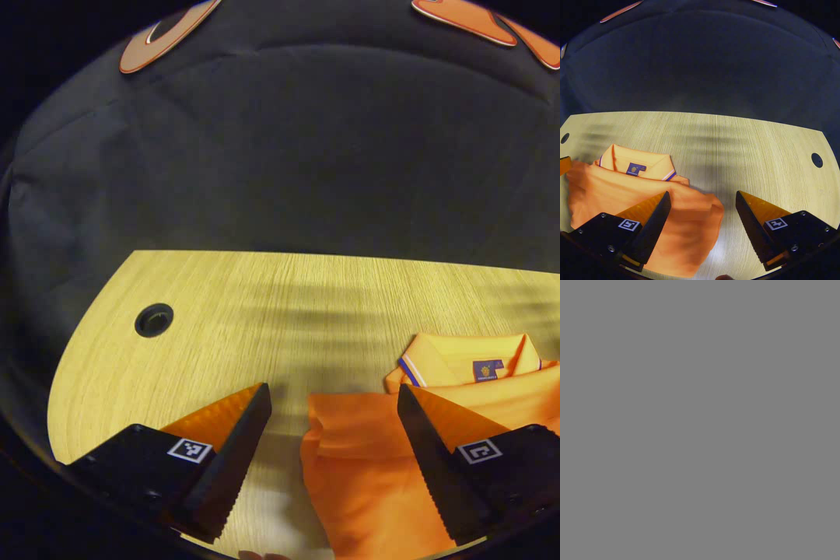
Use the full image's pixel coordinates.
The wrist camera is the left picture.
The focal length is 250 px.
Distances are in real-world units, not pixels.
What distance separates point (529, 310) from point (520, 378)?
14.4 cm

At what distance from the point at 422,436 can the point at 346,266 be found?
276 millimetres

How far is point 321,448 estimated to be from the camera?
0.158 metres

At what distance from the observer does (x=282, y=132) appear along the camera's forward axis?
0.721 ft

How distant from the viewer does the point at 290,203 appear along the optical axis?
0.292 metres

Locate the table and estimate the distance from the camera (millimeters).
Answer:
[243, 311], 294 millimeters

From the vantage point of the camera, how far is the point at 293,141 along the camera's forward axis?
22.6cm

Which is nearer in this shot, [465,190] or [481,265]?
[465,190]

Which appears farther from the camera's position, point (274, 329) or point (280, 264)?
point (280, 264)

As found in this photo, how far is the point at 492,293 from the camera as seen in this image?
254 millimetres

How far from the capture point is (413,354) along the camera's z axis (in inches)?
8.20

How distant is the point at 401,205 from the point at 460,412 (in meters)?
0.257

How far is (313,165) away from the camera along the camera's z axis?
0.243 m

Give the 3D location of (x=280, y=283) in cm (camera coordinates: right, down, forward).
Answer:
(-0.1, 0.5, 32.3)

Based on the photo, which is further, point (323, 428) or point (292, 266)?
point (292, 266)

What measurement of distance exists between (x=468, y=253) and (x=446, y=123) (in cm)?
22.1

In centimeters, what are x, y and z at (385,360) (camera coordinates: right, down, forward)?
(10.1, 9.1, 21.6)

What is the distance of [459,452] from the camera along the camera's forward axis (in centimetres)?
4.7
